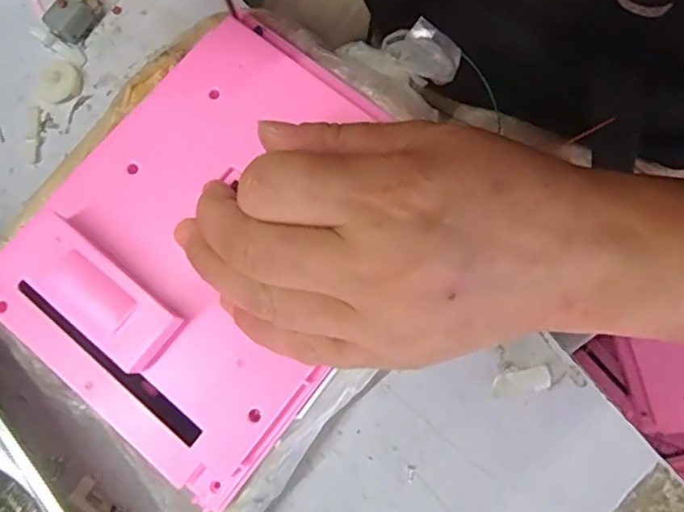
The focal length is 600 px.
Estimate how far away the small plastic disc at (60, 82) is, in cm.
30.8
